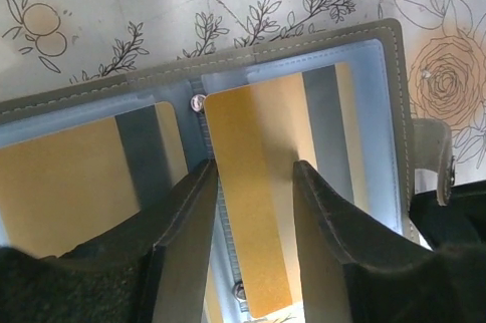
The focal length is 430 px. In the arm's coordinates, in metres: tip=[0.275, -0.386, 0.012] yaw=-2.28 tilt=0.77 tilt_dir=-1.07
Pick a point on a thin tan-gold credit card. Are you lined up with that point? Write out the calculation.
Thin tan-gold credit card: pixel (282, 119)
Going straight down, the gripper lands at: (256, 167)
Error right in the picture ~ 0.009 m
Error up in the picture ~ 0.017 m
Picture right, in the arm's axes = (cos(yaw), sin(yaw)) = (cos(-2.28), sin(-2.28)) = (-0.651, -0.759)
Picture up, in the arm's axes = (-sin(yaw), cos(yaw)) = (0.759, -0.651)
Move = error right * picture right + error up * picture up = 0.009 * (-0.651, -0.759) + 0.017 * (0.759, -0.651) = (0.007, -0.018) m
Goal = tip + move = (0.275, -0.386) + (0.007, -0.018) = (0.282, -0.404) m
Distance to move = sqrt(0.007**2 + (-0.018)**2) = 0.019 m
Lined up (within 0.02 m)? 0.019 < 0.02, so yes
